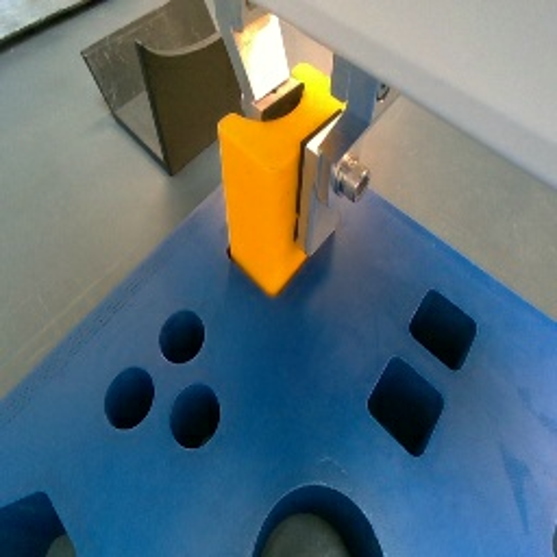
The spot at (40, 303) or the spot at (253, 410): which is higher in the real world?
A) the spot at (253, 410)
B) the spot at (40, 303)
A

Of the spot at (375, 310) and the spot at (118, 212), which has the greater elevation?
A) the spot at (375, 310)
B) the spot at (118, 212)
A

